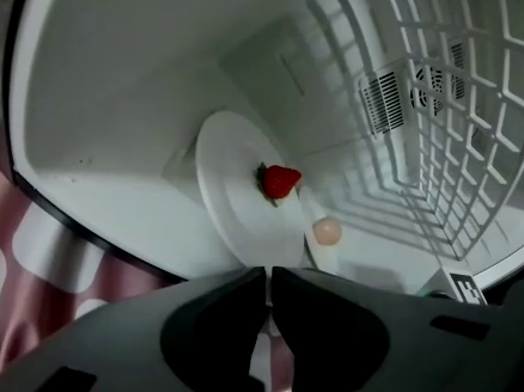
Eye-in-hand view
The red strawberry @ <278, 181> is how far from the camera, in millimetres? Depth: 159 mm.
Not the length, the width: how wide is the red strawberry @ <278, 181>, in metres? 0.031 m
